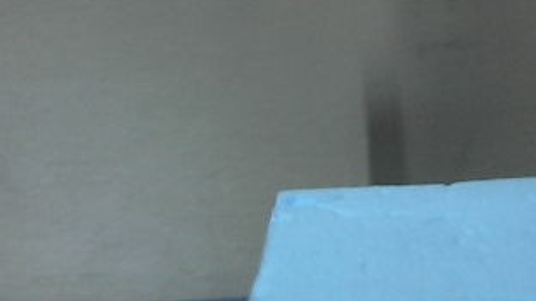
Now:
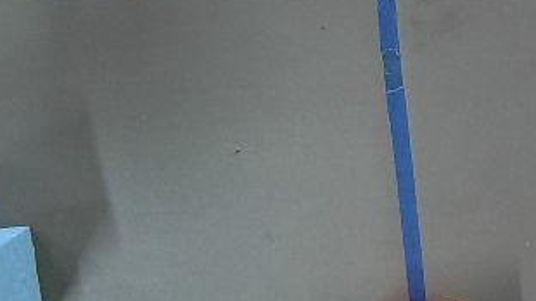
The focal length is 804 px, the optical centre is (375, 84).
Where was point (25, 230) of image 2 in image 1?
out of view
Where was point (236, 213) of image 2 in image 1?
out of view
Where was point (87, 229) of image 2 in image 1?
out of view
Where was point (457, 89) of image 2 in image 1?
out of view
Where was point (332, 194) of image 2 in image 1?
out of view
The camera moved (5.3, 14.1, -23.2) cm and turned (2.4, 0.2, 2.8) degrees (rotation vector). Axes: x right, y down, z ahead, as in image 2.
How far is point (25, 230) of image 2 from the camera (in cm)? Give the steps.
Same point in image 1: out of view, so can't triangulate
Depth by eye: about 46.2 cm
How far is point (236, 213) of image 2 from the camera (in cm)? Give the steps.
Same point in image 1: out of view, so can't triangulate
Depth by eye: about 46.7 cm
